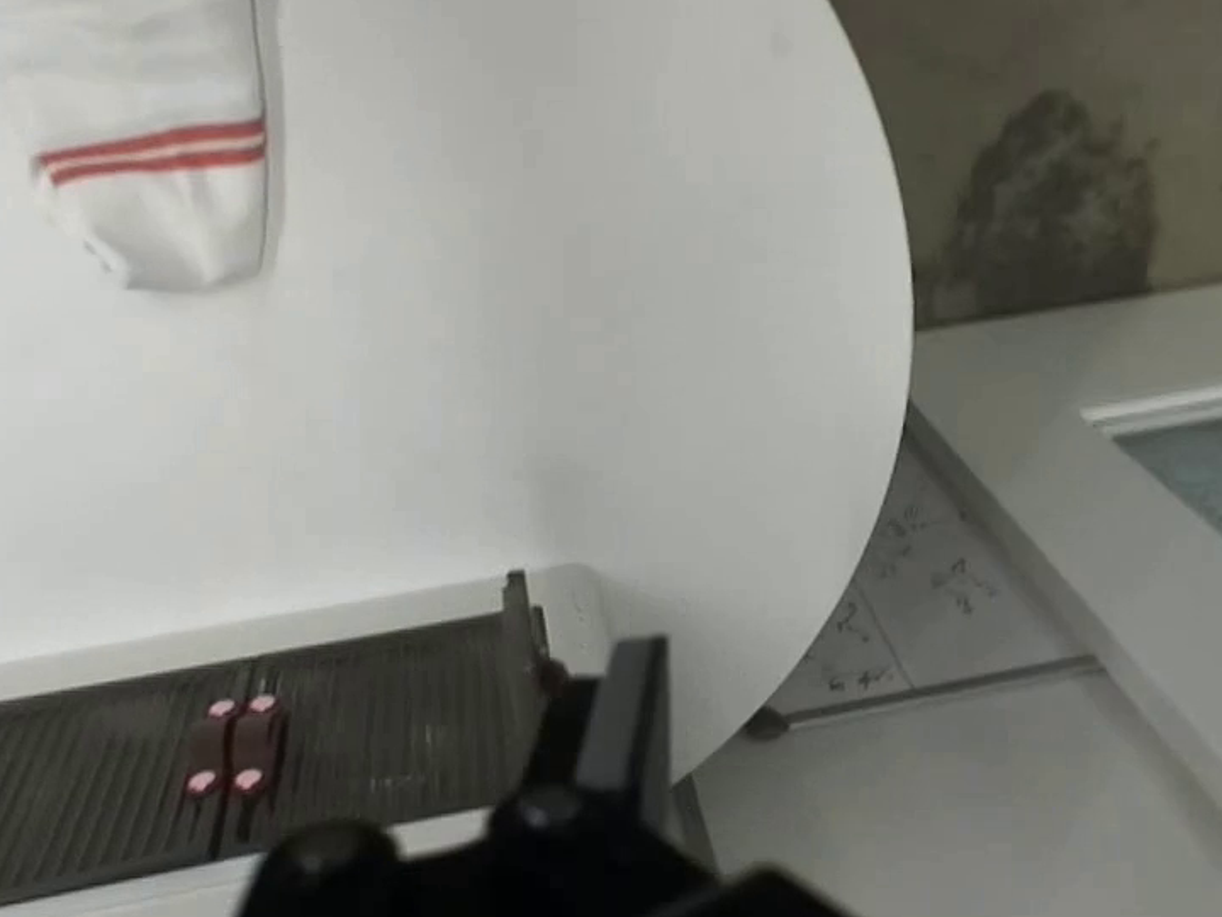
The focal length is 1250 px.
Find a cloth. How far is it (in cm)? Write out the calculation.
Position in the image: (129, 53)
Edge pixels: (29, 167), (260, 86)
Span in pixels = sqrt((260 - 29)^2 + (167 - 86)^2) = 245 px
True span ≈ 12.9 cm
Depth = focal length * true span / span in pixels = 1250 * 12.9 / 245 = 65.8 cm
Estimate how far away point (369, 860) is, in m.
0.11
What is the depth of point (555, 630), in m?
0.81
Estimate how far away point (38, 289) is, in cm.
72.2
